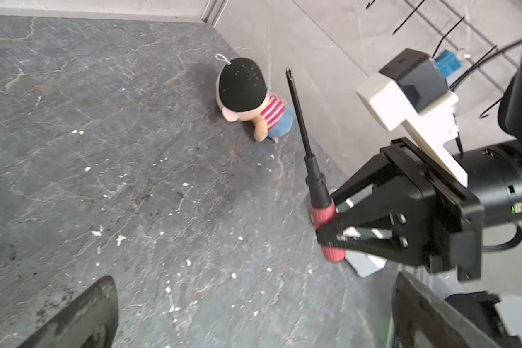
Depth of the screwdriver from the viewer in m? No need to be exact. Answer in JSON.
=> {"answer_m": 0.23}
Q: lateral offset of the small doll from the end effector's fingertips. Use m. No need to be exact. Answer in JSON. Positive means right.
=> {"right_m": -0.01}
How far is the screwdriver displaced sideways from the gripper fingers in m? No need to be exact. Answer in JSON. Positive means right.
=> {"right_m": 0.06}
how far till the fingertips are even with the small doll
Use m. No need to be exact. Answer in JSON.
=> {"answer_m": 0.42}
